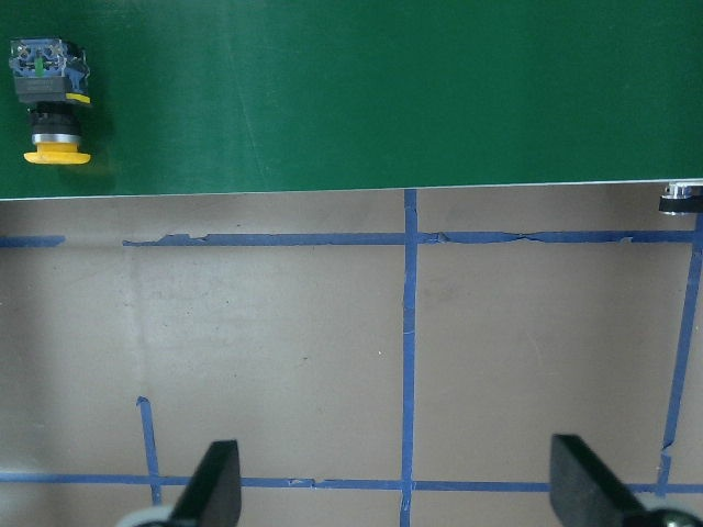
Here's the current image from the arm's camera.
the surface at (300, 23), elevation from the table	7.2 cm
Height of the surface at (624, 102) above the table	7.3 cm
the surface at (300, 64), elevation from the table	7.2 cm
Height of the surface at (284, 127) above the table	7.3 cm
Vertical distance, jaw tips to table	28.3 cm
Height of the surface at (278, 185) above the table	7.4 cm
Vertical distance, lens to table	42.5 cm
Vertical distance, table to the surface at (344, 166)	7.4 cm
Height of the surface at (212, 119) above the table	7.3 cm
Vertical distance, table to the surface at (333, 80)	7.3 cm
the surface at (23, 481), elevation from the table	0.0 cm
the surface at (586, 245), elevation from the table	0.0 cm
